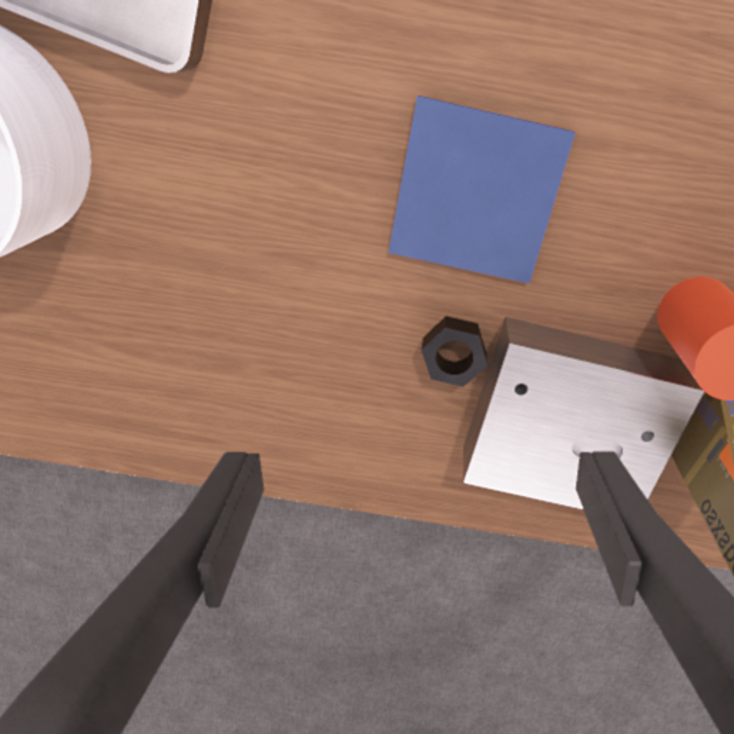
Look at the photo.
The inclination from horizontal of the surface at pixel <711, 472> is 90°.
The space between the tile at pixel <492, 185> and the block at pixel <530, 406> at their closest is 3 cm.
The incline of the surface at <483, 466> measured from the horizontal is 0°.
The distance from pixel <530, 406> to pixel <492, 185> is 14 cm.
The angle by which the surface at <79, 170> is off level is 89°.
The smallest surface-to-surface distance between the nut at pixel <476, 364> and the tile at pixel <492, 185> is 4 cm.
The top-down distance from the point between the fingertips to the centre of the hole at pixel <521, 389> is 11 cm.
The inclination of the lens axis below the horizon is 62°.
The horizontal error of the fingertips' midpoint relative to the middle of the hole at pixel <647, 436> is 19 cm.
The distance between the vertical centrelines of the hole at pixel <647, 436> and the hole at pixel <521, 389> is 9 cm.
